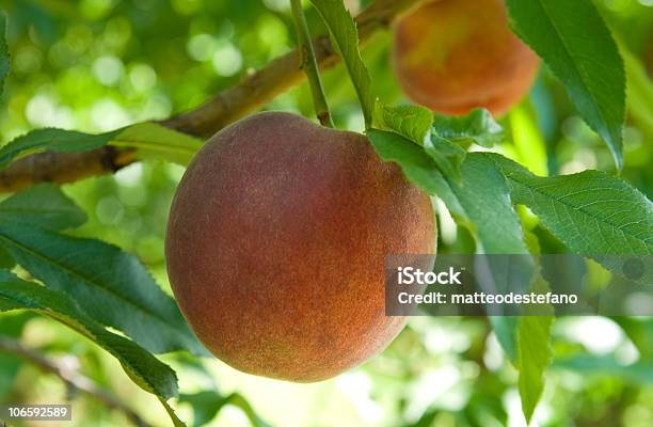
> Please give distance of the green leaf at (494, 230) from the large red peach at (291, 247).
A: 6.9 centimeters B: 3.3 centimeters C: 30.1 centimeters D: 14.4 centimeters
A
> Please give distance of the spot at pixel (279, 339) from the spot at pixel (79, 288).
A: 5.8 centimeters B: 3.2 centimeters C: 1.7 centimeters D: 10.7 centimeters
D
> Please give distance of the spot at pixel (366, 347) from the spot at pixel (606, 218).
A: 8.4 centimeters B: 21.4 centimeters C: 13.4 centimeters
A
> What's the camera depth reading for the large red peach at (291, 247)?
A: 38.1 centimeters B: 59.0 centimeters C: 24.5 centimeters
A
